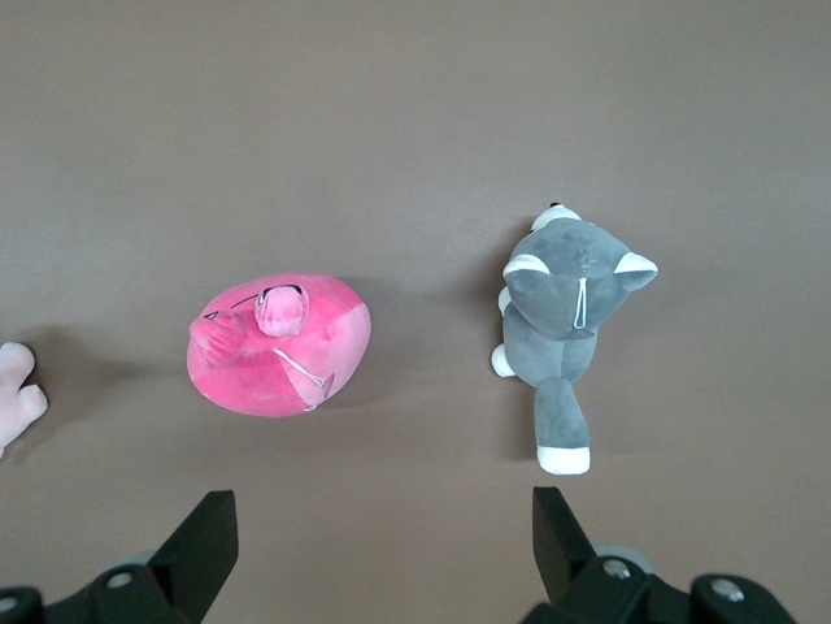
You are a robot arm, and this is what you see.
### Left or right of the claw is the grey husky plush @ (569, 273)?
right

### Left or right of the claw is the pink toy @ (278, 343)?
left

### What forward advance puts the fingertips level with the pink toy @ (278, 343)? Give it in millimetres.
279 millimetres ahead.

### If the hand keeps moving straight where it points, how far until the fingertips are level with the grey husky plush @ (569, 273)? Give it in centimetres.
Roughly 29.6 centimetres ahead of the tips.

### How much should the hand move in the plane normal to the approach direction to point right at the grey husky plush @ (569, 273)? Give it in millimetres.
Go 149 millimetres to the right and 62 millimetres up.

